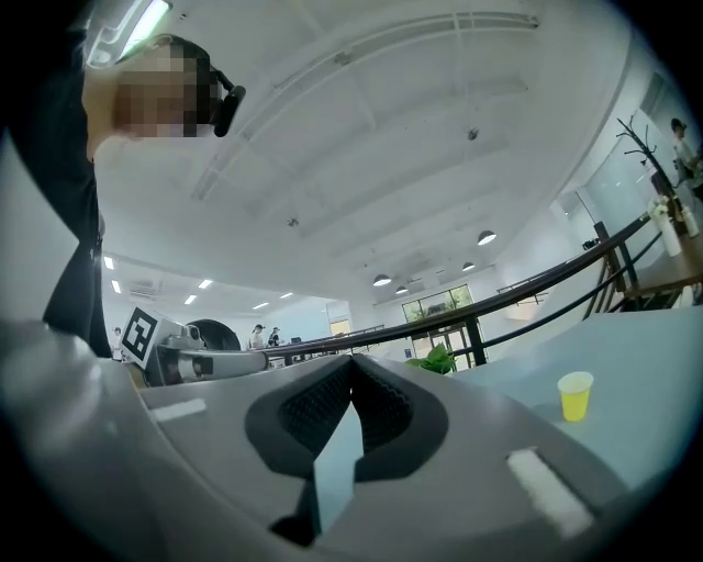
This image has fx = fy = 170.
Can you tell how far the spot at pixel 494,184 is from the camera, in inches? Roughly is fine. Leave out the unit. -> 132
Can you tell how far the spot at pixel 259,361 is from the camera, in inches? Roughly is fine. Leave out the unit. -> 7
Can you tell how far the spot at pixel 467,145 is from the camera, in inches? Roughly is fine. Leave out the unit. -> 94
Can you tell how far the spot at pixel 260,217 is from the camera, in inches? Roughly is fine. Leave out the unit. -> 125
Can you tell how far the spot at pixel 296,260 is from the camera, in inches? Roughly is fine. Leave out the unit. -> 166
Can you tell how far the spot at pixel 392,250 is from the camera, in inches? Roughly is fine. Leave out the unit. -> 232
